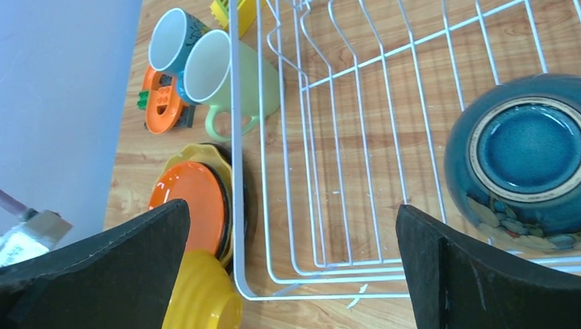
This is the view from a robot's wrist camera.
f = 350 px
Q1. Find the difference in distance from the camera, point (510, 186) versus point (461, 290). I need it in centimeters.
A1. 11.0 cm

Q2. Out of point (33, 116) and point (134, 325), which one is the farther away?
A2. point (33, 116)

Q3. For this image, is the camera closer to point (65, 68) or not, when compared with point (182, 13)? Yes or no?
A3. no

